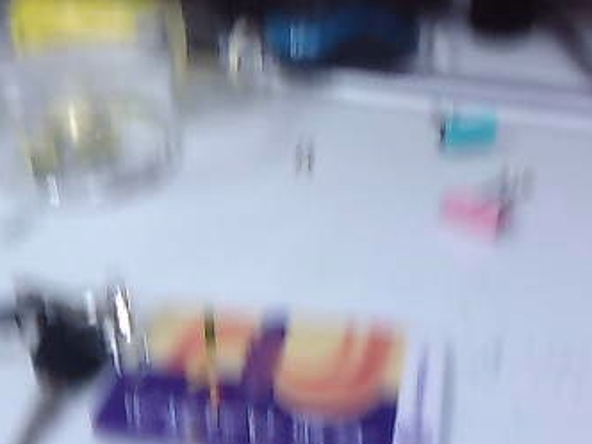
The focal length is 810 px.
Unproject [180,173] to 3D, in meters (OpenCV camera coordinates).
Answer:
(-0.057, -0.024, 0.403)

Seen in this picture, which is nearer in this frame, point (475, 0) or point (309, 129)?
point (309, 129)

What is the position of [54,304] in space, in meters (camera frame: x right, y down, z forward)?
(-0.090, 0.031, 0.296)

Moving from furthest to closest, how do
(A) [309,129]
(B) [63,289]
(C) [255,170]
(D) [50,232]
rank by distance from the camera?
1. (A) [309,129]
2. (C) [255,170]
3. (D) [50,232]
4. (B) [63,289]

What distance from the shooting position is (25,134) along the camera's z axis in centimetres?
36.7

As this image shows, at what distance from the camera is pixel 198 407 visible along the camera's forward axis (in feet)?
0.854

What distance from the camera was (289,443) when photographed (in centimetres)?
24.8

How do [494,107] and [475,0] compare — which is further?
[475,0]

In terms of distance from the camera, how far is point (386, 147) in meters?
0.419

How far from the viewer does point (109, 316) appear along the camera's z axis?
29.9cm

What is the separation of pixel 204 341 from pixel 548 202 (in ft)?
0.568

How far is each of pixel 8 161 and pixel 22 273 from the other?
77 mm

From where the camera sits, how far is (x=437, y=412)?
0.852 ft

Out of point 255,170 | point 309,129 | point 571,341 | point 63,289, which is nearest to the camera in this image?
point 571,341

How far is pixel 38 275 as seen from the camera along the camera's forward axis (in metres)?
0.333

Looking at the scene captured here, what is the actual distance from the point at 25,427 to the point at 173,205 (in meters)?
0.143

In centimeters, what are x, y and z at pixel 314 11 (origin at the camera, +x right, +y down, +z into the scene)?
(1.0, -12.0, 47.4)

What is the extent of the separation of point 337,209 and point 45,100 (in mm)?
153

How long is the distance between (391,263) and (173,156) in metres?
0.141

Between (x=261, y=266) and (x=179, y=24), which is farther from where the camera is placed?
(x=179, y=24)

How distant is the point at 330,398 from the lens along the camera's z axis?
0.262m

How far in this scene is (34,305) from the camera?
291 millimetres

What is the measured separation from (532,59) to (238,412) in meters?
0.331
